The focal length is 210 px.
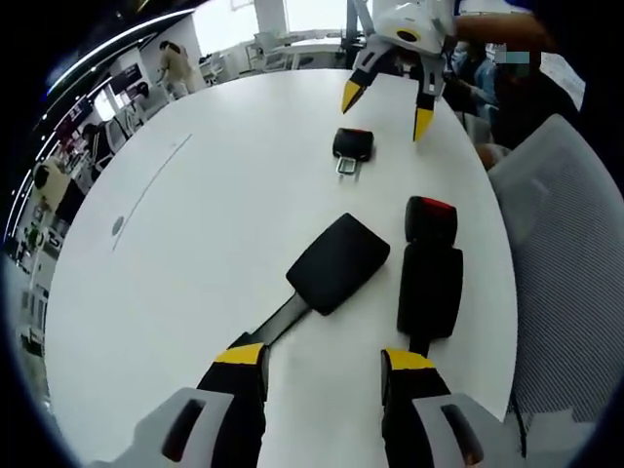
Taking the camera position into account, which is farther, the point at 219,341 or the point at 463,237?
the point at 463,237

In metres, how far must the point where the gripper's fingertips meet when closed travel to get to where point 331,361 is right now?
0.047

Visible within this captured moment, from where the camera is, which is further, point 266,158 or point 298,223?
point 266,158

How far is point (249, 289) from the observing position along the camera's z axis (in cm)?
17.9

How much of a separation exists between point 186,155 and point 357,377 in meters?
0.421

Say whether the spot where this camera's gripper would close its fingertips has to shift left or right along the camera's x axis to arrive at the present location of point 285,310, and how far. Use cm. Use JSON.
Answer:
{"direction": "left", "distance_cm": 3.3}

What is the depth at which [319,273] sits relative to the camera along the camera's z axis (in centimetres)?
15.5

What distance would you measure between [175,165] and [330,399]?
0.413 m

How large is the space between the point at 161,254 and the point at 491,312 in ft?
1.262

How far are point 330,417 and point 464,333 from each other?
0.141 m

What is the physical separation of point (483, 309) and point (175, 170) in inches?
19.00

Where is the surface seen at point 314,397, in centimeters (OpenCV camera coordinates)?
(-0.5, 12.0, 13.5)

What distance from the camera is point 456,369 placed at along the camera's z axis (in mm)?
133

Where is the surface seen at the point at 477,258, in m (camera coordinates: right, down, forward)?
(0.171, 0.012, 0.178)

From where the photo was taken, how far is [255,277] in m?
0.184

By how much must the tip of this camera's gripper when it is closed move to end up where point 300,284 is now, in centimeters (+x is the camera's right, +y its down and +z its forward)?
(-1.8, -3.1, 3.9)

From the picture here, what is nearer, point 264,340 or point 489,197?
point 264,340

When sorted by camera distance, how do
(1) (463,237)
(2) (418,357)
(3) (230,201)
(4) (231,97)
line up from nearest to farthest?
(2) (418,357)
(1) (463,237)
(3) (230,201)
(4) (231,97)

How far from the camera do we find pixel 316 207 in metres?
0.215

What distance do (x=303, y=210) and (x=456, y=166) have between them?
237 millimetres

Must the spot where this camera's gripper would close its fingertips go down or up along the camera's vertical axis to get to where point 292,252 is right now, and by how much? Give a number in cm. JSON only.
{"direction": "up", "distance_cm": 5.5}

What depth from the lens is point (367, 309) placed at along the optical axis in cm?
16.6

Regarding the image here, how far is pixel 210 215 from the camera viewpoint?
8.70 inches

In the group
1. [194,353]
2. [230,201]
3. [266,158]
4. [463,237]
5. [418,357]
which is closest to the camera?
[418,357]

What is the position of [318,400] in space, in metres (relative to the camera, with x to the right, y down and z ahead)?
(-0.002, 0.123, 0.134)

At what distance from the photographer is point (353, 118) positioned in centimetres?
29.9

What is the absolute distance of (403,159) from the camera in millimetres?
245
